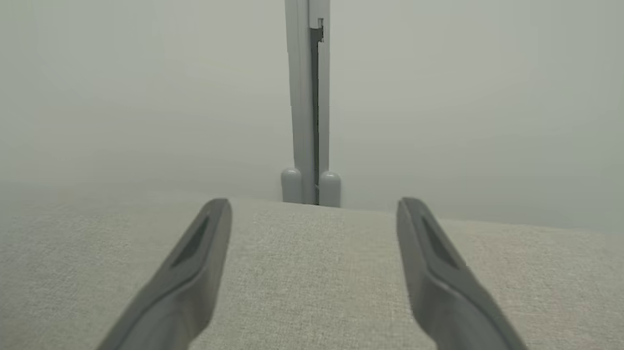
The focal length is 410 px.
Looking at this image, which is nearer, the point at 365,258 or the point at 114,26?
the point at 365,258

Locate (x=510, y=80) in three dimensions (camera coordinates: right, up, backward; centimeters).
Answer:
(29.0, 13.9, -60.4)

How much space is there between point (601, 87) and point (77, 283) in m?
0.68

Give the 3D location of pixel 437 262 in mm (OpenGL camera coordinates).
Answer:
(26, -18, -85)

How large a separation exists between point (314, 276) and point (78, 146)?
717 mm

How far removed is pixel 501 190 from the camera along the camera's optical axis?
2.274 ft

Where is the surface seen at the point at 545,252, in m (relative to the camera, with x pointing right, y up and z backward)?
(0.205, -0.068, -0.364)

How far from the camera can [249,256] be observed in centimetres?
34.9

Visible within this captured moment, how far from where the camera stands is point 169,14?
0.66 m

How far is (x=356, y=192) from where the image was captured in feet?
2.50

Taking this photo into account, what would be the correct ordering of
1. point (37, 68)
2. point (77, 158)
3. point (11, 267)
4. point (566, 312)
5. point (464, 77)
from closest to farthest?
point (566, 312) < point (11, 267) < point (464, 77) < point (37, 68) < point (77, 158)

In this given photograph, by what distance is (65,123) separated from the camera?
0.81m

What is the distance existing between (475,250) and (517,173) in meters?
0.37

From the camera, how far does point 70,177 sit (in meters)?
0.88

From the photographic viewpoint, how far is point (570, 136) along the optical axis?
0.62 metres

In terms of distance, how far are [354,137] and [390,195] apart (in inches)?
5.01

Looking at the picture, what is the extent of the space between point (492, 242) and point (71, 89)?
2.529 ft

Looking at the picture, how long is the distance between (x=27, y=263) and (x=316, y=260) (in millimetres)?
246

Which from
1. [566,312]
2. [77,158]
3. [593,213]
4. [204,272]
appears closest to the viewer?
[204,272]

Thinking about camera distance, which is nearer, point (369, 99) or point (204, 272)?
point (204, 272)

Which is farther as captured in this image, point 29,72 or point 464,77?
point 29,72

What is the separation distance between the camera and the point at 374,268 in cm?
33.7

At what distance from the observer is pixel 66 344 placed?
0.876 feet
